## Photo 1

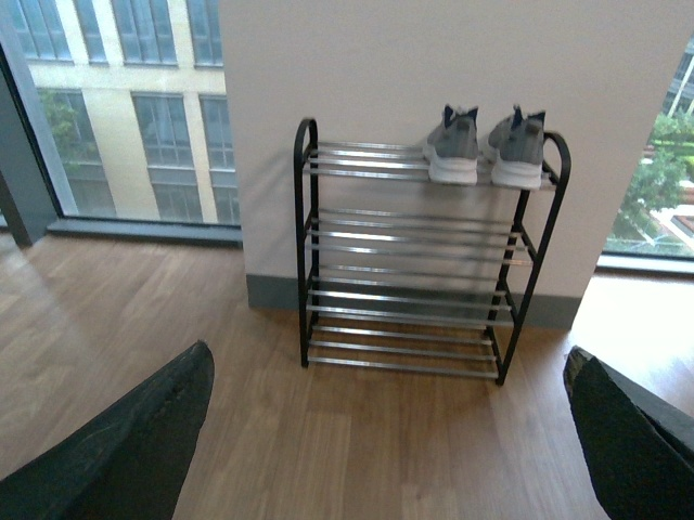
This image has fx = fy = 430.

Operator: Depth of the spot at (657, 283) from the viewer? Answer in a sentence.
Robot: The spot at (657, 283) lies at roughly 1.35 m from the camera.
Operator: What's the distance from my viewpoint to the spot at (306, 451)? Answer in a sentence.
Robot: The camera is separated from the spot at (306, 451) by 0.85 m.
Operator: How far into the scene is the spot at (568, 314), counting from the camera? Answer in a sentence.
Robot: Looking through the camera, the spot at (568, 314) is about 1.14 m away.
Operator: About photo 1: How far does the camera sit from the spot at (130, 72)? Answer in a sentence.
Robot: The camera is separated from the spot at (130, 72) by 1.35 m.
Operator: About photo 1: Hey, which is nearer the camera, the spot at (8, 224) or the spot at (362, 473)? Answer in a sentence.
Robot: Of the spot at (8, 224) and the spot at (362, 473), the shallower in depth is the spot at (362, 473).
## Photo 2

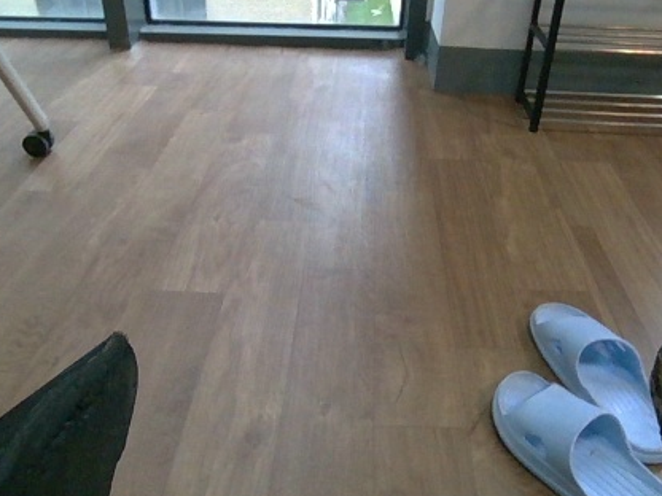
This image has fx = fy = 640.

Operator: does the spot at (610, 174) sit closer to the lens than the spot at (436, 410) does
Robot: no
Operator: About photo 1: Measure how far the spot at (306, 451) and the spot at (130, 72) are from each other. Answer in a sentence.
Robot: The distance separating the spot at (306, 451) and the spot at (130, 72) is roughly 1.25 m.
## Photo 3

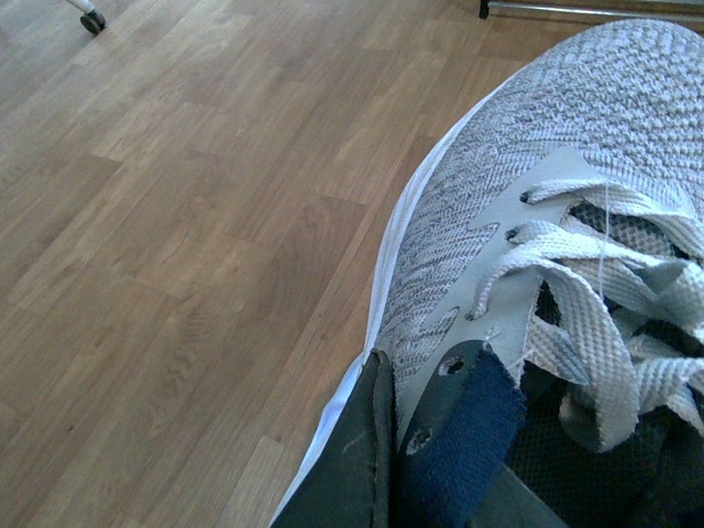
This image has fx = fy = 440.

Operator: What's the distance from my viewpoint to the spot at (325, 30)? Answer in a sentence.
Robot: The depth of the spot at (325, 30) is 1.02 m.
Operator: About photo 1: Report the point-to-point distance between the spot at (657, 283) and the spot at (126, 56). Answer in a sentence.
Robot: From the spot at (657, 283) to the spot at (126, 56) it is 1.80 m.
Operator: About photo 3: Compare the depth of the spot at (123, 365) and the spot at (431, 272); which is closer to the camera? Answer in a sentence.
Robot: Comparing how far the spot at (123, 365) and the spot at (431, 272) are from the camera, the nearer is the spot at (431, 272).
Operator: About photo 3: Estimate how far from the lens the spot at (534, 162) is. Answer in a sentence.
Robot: The spot at (534, 162) appears at a camera distance of 0.12 m.
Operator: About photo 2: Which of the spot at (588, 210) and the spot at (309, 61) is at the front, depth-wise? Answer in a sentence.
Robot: Measured from the camera, the closer of the spot at (588, 210) and the spot at (309, 61) is the spot at (588, 210).
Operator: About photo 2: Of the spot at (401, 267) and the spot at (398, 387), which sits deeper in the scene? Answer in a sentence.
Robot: Comparing the spot at (398, 387) and the spot at (401, 267), the more distant object is the spot at (401, 267).
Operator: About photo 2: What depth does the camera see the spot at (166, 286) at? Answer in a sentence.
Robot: The photo places the spot at (166, 286) at a depth of 0.89 m.
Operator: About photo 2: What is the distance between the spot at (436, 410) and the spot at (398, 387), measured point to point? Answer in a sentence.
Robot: In the real scene, the spot at (436, 410) and the spot at (398, 387) are separated by 0.05 m, point to point.
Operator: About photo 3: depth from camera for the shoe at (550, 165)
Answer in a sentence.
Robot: The depth of the shoe at (550, 165) is 0.11 m.
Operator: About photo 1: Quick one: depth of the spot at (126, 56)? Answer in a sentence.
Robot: The range from the camera to the spot at (126, 56) is 1.33 m.
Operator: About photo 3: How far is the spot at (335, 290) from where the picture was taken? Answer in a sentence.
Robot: The estimated depth of the spot at (335, 290) from the camera is 0.67 m.
